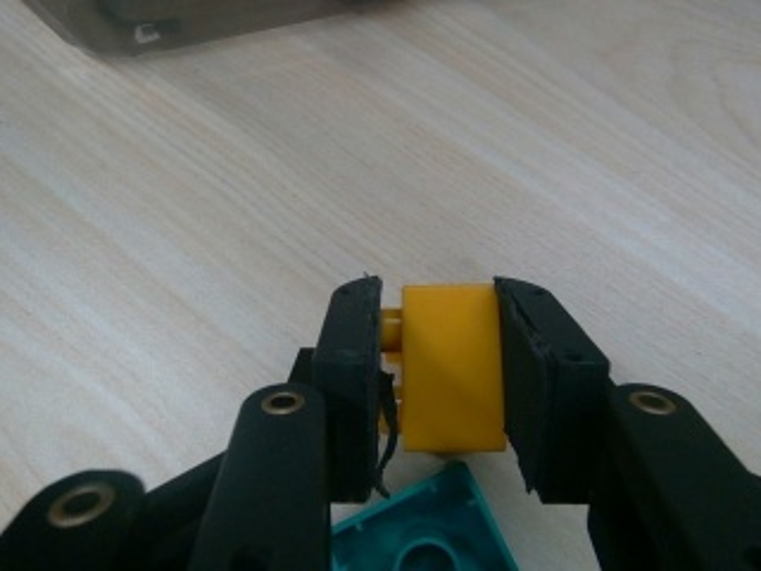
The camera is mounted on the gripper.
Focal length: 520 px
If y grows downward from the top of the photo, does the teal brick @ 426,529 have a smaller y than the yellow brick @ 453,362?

No

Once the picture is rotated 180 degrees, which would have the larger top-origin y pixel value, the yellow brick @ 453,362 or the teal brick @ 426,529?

The yellow brick

